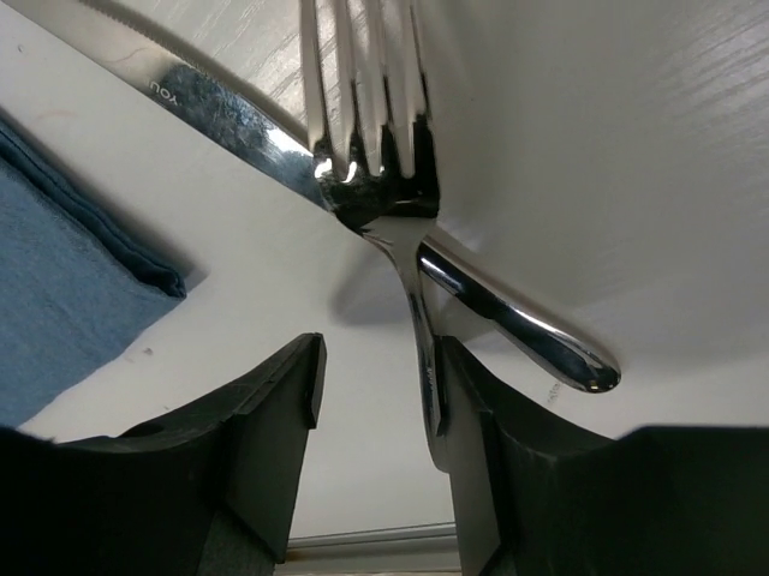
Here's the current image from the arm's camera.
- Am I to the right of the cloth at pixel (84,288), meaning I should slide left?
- yes
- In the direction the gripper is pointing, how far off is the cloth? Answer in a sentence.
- The forward distance from the fingertips along the approach axis to the cloth is 2.2 cm.
